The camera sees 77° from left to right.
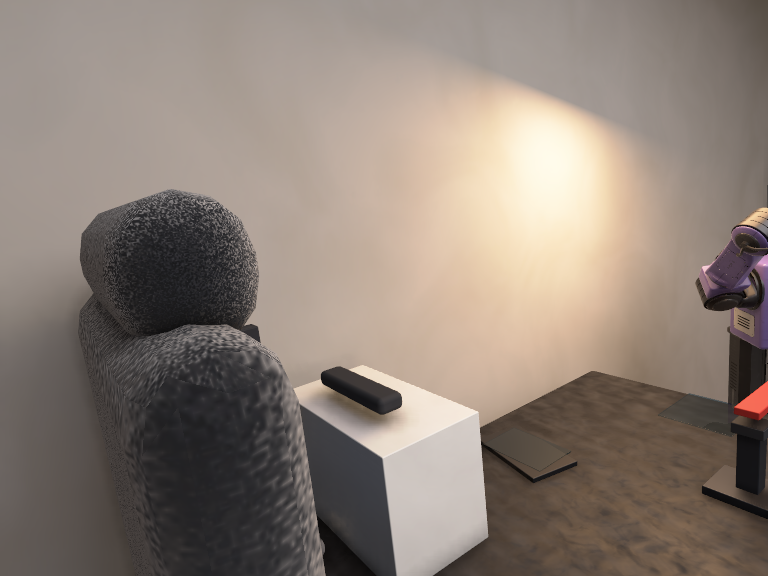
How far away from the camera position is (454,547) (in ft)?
2.660

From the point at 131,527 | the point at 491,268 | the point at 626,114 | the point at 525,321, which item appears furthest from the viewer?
the point at 626,114

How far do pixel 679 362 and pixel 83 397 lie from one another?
229.9cm

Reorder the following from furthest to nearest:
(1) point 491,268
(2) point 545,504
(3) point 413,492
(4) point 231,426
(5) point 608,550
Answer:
(1) point 491,268, (2) point 545,504, (5) point 608,550, (3) point 413,492, (4) point 231,426

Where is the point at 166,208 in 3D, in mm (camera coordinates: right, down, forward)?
(-190, -69, 424)

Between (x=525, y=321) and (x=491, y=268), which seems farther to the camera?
(x=525, y=321)

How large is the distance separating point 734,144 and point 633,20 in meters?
1.015

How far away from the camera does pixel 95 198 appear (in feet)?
2.748

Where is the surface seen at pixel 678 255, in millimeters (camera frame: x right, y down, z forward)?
(1270, -140, 2094)

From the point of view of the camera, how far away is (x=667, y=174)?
1975mm

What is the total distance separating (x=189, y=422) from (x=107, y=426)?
25.8 centimetres

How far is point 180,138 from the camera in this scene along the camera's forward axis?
907 millimetres

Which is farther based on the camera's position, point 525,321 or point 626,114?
point 626,114

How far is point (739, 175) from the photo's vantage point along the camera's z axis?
238.6 cm

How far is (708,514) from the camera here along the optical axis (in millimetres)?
855

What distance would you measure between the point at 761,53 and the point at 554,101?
170.2 cm

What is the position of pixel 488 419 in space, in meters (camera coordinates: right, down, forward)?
(0.318, 0.400, 1.479)

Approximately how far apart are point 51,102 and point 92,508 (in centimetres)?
70.7

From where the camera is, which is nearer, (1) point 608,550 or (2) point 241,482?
(2) point 241,482

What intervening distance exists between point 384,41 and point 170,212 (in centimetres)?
90.6

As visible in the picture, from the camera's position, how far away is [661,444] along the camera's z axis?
3.559 ft

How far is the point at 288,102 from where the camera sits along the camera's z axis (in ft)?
3.353

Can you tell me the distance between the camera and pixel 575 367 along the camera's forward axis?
5.648 ft
